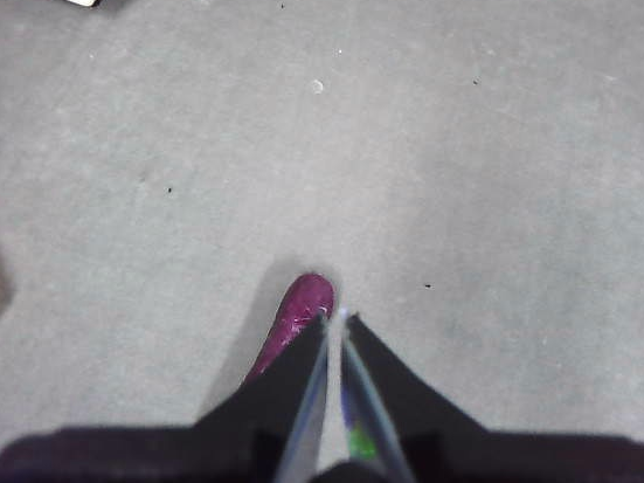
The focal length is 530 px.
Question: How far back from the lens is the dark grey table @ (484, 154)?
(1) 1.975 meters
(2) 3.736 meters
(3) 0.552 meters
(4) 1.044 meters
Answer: 3

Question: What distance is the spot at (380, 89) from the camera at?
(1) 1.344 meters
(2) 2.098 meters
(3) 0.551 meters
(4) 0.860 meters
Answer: 3

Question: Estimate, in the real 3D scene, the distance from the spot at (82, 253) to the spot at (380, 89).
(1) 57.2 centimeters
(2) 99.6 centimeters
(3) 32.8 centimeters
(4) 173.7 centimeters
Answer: 3

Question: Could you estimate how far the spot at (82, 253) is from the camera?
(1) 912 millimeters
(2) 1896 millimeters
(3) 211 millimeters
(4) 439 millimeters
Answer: 4

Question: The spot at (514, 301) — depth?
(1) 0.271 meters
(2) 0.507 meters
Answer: 2

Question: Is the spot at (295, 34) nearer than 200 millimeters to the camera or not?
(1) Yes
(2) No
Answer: 2

